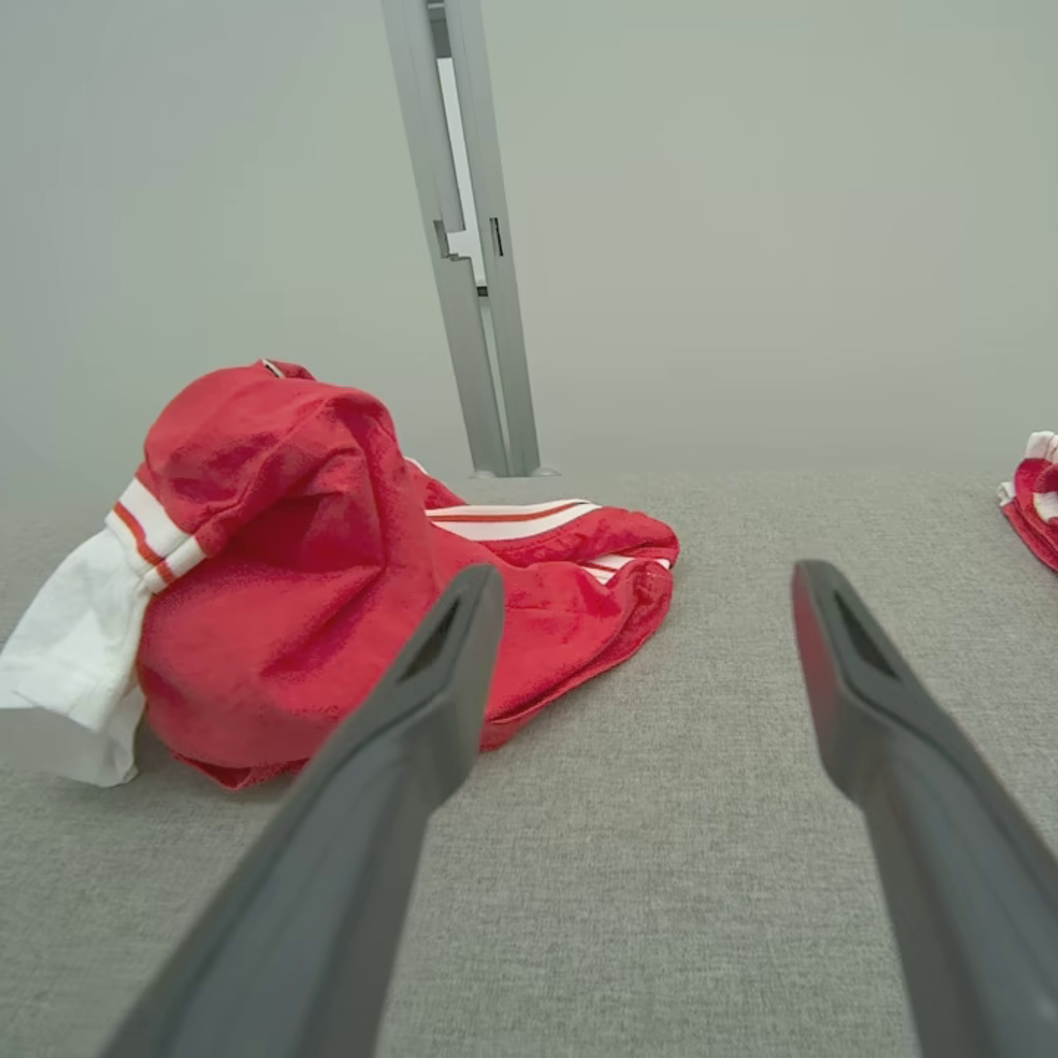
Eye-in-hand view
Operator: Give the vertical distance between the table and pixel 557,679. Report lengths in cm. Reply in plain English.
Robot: Its height is 1.8 cm.
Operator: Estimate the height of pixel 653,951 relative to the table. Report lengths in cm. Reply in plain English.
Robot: It's 0.0 cm up.
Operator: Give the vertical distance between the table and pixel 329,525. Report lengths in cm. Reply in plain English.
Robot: It's 9.5 cm up.
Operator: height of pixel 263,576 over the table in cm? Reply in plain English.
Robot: It's 8.3 cm up.
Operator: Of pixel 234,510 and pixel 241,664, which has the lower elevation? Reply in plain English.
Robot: It's pixel 241,664.
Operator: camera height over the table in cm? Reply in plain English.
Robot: It's 20.5 cm up.
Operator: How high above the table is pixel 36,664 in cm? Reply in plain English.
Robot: It's 6.6 cm up.
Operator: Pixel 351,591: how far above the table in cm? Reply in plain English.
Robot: It's 7.5 cm up.
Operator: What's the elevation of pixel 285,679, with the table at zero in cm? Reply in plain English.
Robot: Its height is 5.8 cm.
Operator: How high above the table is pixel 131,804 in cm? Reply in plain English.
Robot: It's 0.0 cm up.
